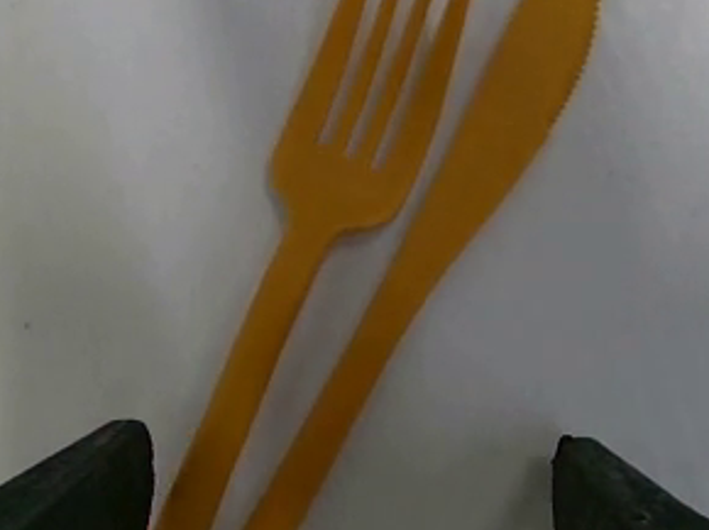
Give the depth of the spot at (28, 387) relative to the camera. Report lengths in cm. From the lens, the spot at (28, 387) is about 15.8 cm away.
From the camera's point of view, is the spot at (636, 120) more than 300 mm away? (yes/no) No.
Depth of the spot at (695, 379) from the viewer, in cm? The depth of the spot at (695, 379) is 14.8 cm.
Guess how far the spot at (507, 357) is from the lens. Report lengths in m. In this image, the depth of the spot at (507, 357) is roughly 0.151 m.
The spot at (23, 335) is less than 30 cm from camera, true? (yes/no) Yes.
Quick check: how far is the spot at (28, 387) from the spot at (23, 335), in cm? The distance of the spot at (28, 387) from the spot at (23, 335) is about 0.8 cm.
